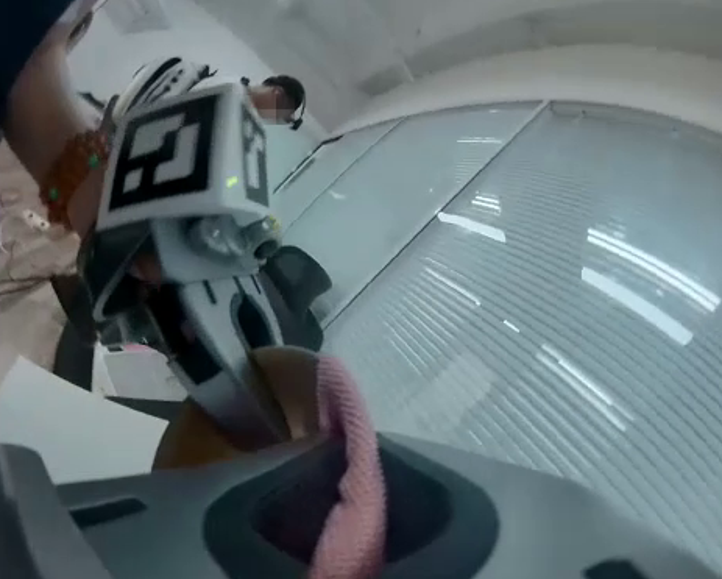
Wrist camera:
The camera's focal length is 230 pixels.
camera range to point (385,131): 160.5 cm.
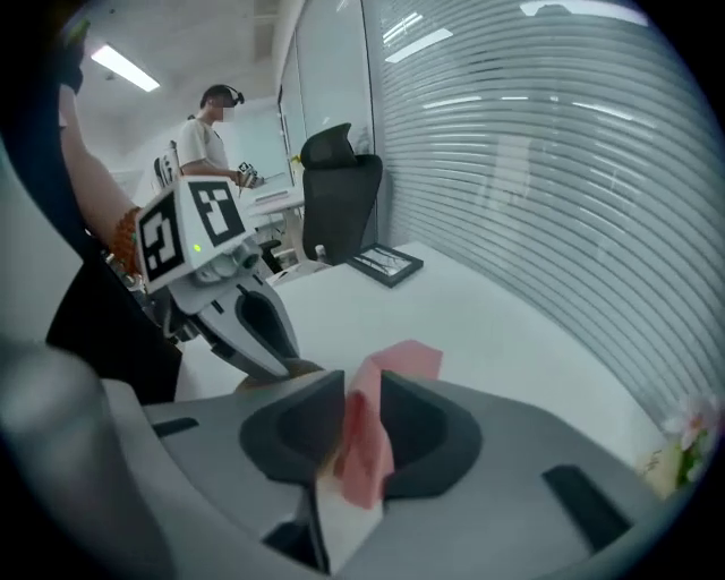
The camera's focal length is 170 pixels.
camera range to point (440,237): 44.9 cm.
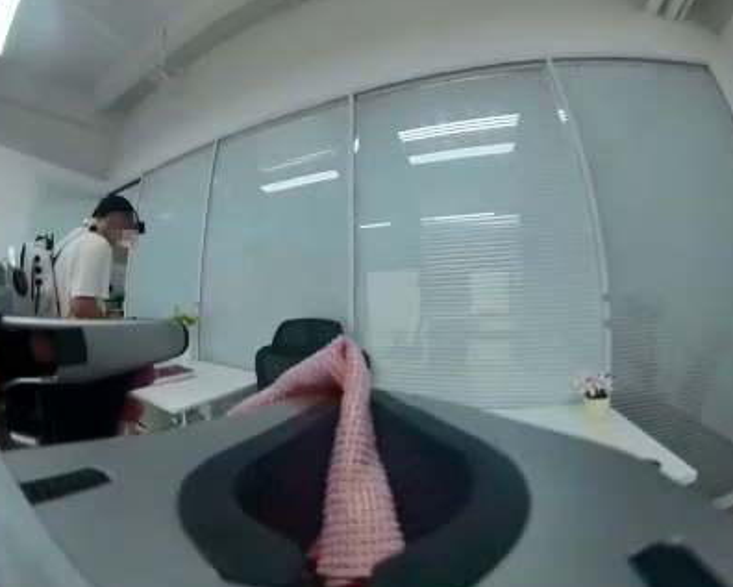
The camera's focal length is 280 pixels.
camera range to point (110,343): 11.9 cm.
